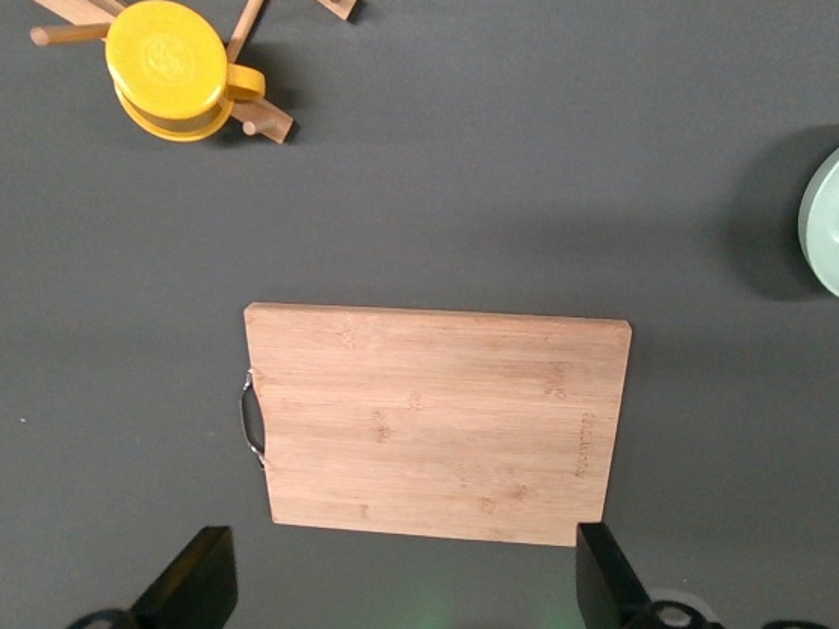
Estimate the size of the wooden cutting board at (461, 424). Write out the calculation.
True size ≈ 32.2 cm
Edges: (262, 413), (613, 434)
Apparent size = √((613 - 262)² + (434 - 413)²) = 352 px
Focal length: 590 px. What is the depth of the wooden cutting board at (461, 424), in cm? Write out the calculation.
Depth = focal length × true size / apparent size = 590 × 32.2 / 352 = 54.0 cm
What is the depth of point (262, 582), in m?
0.65
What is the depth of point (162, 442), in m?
0.59
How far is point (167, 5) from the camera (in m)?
0.34
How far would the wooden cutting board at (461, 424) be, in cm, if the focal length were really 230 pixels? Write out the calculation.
Depth = focal length × true size / apparent size = 230 × 32.2 / 352 = 21.0 cm
